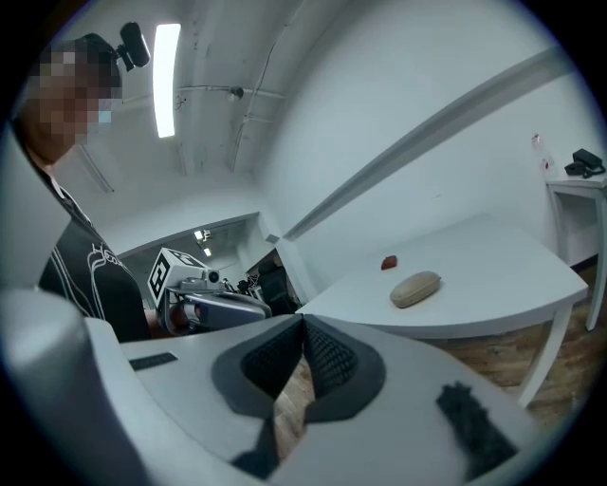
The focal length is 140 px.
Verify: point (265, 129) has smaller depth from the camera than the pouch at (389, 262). No
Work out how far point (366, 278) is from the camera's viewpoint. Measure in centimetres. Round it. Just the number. 78
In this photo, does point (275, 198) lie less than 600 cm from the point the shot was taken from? Yes
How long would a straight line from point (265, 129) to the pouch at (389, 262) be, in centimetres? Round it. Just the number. 239
